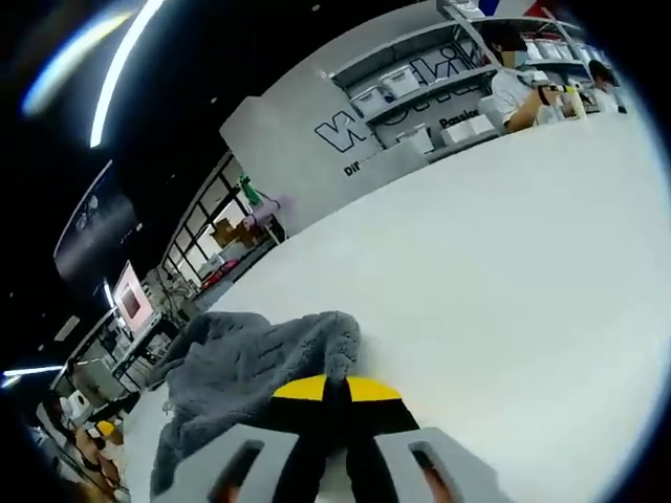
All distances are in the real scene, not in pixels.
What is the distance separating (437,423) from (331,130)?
2.773 meters

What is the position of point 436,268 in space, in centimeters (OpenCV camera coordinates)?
(9.8, -0.2, 20.4)

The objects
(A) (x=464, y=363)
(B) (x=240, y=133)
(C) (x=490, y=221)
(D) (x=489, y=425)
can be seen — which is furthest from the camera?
(B) (x=240, y=133)

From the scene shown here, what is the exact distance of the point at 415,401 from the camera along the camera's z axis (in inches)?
4.19

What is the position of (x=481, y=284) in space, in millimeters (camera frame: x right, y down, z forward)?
(114, 11, 148)

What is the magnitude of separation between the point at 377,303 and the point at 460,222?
0.510ft

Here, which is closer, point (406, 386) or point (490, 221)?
point (406, 386)

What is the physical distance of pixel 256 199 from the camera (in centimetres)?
240.6

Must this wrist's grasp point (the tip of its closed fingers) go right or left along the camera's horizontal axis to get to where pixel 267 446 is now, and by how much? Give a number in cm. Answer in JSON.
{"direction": "left", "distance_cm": 3.3}

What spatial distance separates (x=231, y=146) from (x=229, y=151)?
937mm

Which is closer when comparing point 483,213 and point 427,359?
point 427,359

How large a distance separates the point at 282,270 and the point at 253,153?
2.606 metres

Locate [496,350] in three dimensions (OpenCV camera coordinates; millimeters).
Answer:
(92, 47, 99)

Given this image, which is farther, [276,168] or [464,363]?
[276,168]

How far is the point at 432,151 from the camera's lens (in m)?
1.685

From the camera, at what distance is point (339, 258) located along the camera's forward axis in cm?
40.5

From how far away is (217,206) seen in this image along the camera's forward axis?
13.021 feet

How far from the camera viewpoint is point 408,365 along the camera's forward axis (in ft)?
0.436

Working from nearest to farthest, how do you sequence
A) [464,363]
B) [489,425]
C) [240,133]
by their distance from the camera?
[489,425], [464,363], [240,133]

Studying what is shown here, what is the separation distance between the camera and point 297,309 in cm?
31.6

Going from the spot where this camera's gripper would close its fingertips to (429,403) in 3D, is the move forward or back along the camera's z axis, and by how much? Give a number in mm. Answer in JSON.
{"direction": "back", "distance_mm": 28}

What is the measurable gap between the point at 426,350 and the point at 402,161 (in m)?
1.415

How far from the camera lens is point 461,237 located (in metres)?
0.222

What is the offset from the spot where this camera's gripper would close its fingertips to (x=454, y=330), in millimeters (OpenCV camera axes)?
(69, -14, 5)

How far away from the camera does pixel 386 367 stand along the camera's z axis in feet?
0.468

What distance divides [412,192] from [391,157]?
94.0 cm

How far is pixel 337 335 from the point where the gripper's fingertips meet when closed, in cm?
3.2
